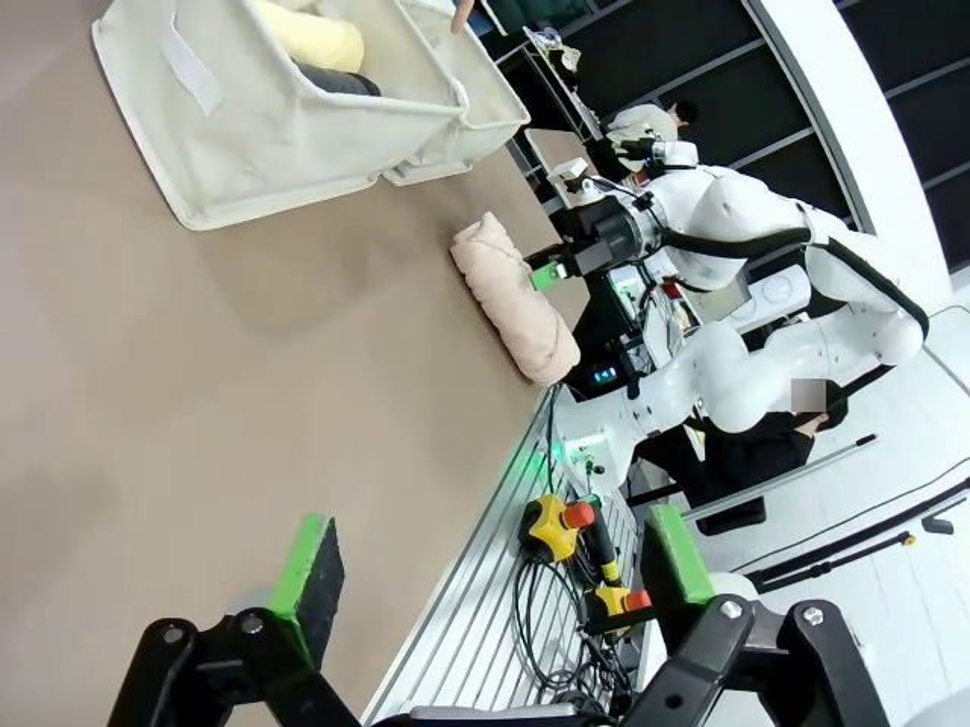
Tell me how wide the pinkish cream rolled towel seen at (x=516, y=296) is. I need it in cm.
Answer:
6.6 centimetres
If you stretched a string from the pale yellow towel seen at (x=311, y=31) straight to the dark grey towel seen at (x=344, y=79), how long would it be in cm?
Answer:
6.8 centimetres
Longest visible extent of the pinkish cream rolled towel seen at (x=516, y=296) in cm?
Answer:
21.3 centimetres
